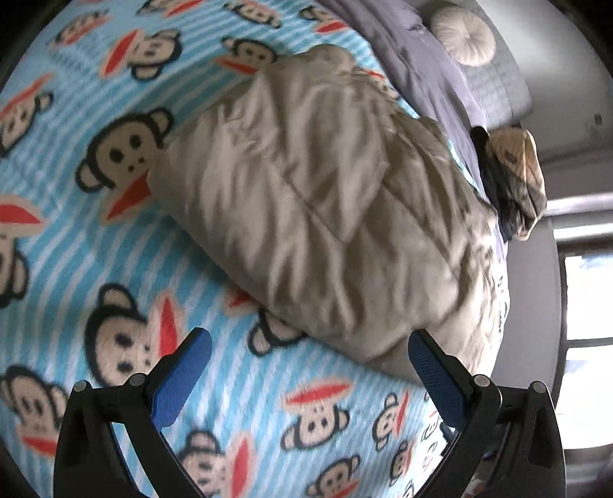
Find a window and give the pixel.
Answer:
[586,299]

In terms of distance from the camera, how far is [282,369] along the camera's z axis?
0.537ft

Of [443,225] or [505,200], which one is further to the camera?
[505,200]

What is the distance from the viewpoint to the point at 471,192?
0.755ft

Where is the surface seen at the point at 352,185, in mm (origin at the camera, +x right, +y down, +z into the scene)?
(25, -44, 131)

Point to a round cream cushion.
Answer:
(464, 38)

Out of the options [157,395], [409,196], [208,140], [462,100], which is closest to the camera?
[157,395]

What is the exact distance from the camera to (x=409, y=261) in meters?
0.147

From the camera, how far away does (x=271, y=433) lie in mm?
149

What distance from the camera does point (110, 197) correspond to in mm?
102

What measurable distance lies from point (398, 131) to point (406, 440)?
39.6 cm

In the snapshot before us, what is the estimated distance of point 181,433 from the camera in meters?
0.108

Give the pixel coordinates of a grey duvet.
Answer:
[418, 65]

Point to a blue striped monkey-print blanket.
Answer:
(77, 238)

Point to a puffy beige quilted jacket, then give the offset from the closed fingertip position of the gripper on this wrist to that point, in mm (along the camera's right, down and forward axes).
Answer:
(318, 199), offset (6, -67, -8)

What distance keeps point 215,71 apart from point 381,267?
205mm

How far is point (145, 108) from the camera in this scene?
10.8cm

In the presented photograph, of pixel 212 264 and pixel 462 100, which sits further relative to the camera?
pixel 462 100

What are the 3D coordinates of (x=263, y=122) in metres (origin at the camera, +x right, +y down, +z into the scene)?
(-0.022, -0.070, 0.103)

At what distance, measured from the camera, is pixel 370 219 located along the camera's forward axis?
0.452 feet

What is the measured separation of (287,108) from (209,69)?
109 millimetres

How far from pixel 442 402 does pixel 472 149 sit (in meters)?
0.736
